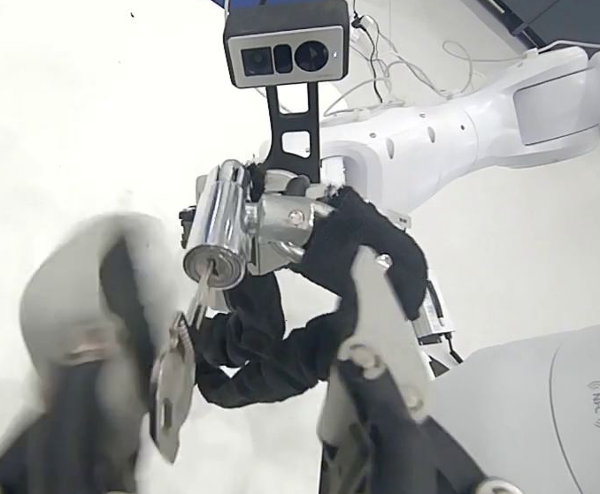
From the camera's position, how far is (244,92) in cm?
57.4

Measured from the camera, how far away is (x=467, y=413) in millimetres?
456

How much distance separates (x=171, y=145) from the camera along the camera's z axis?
1.515ft

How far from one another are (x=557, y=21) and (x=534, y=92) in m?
4.385

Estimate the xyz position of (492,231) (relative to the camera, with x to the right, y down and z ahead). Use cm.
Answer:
(102.1, -7.9, 239.3)

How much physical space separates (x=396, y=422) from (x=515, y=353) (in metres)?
0.429

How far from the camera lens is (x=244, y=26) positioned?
219 millimetres

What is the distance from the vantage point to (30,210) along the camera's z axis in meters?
0.339

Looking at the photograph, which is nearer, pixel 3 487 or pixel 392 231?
pixel 3 487

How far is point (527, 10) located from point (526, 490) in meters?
4.536

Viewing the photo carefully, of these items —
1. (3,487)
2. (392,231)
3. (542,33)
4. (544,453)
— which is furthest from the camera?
(542,33)

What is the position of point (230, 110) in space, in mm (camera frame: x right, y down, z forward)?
(-89, -176, 542)

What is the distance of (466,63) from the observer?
10.242 feet

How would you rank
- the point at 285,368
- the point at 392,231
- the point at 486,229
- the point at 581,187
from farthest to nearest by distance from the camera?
the point at 581,187 > the point at 486,229 > the point at 285,368 > the point at 392,231

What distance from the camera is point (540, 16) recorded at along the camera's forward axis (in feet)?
12.793

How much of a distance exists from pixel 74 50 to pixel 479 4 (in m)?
4.400

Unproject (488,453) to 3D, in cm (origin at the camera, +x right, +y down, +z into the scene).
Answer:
(18.1, 19.9, 42.1)

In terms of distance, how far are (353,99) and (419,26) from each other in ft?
4.264

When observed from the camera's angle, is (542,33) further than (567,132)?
Yes

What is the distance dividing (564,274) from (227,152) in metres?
2.728

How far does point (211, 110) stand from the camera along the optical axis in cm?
52.3

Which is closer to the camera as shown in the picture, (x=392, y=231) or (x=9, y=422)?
(x=392, y=231)

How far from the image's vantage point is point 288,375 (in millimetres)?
208
